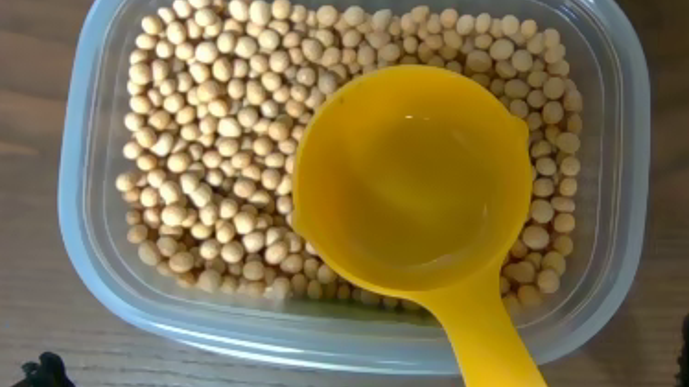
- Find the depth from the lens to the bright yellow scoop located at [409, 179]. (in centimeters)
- 18.1 cm.
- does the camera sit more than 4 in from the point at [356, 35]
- Yes.
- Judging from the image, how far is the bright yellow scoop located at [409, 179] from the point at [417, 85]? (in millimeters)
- 28 mm.
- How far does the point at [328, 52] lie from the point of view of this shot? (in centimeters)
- 19.4 cm.
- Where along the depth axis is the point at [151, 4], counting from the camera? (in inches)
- 6.9 in.
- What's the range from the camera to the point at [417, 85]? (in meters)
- 0.173 m.
